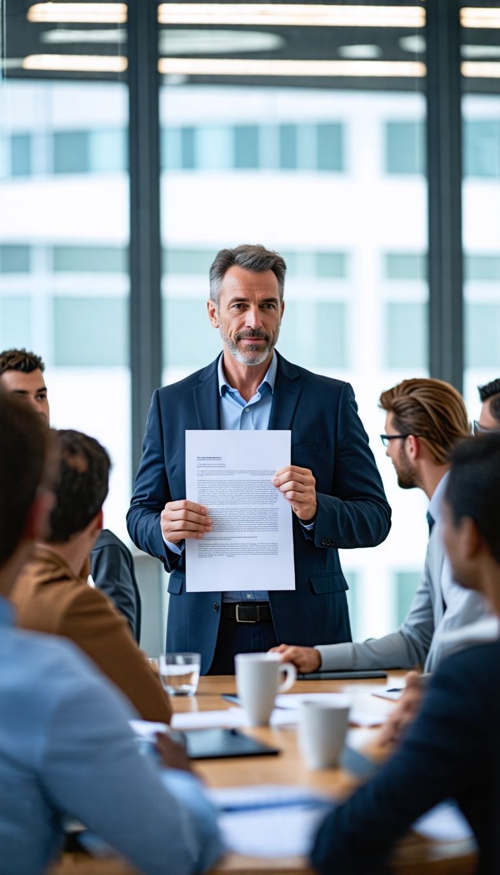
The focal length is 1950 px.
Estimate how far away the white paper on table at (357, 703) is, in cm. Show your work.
Endpoints: (275, 703), (390, 710)
Actual size ~ 19.5 cm
Apparent size = sqrt((390 - 275)**2 + (710 - 703)**2) = 115 px
Distance = focal length * actual size / apparent size = 1950 * 19.5 / 115 = 330.7 cm
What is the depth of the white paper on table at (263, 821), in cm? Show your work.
Endpoints: (212, 800), (333, 801)
Actual size ~ 17.3 cm
Apparent size = sqrt((333 - 212)**2 + (801 - 800)**2) = 121 px
Distance = focal length * actual size / apparent size = 1950 * 17.3 / 121 = 278.8 cm
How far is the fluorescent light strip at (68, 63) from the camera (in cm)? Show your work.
Endpoints: (22, 61), (127, 64)
Actual size ~ 27.8 cm
Apparent size = sqrt((127 - 22)**2 + (64 - 61)**2) = 105 px
Distance = focal length * actual size / apparent size = 1950 * 27.8 / 105 = 516.3 cm
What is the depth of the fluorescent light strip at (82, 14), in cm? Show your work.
Endpoints: (27, 12), (126, 12)
Actual size ~ 26.3 cm
Apparent size = 126 - 27 = 99 px
Distance = focal length * actual size / apparent size = 1950 * 26.3 / 99 = 518.0 cm
